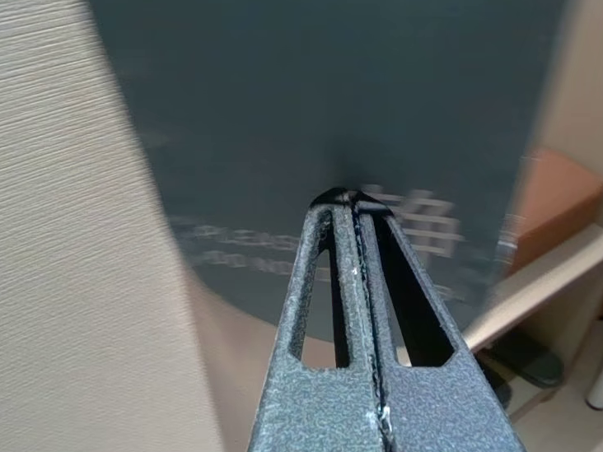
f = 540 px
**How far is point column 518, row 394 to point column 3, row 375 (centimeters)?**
Around 103.6 cm, point to point.

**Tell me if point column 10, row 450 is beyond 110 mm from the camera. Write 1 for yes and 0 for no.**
1

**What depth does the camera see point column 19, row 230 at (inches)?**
6.0 in.

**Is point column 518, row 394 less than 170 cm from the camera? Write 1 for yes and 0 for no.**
1

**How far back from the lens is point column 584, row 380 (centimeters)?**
112.2 cm from the camera.

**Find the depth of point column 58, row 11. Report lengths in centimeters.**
The camera is 13.1 cm from point column 58, row 11.

